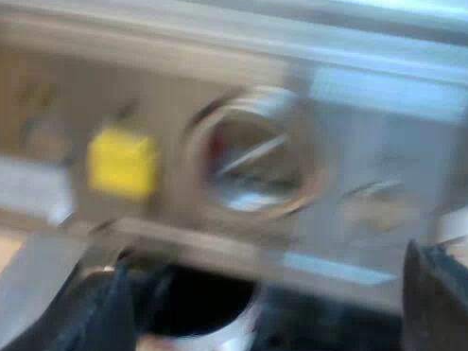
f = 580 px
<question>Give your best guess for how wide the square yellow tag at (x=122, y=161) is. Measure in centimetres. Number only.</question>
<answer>2.7</answer>
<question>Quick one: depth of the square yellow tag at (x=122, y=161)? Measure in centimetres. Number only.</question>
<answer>20.5</answer>
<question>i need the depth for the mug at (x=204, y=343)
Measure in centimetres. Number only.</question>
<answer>31.0</answer>
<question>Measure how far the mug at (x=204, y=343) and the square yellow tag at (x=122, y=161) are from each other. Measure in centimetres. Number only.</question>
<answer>14.2</answer>
